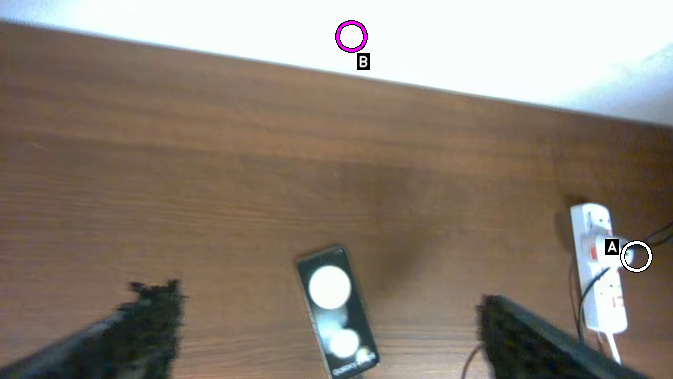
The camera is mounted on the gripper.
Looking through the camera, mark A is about 62.0 cm away.
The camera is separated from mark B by 46.2 cm.
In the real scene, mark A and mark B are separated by 64.4 cm, point to point.
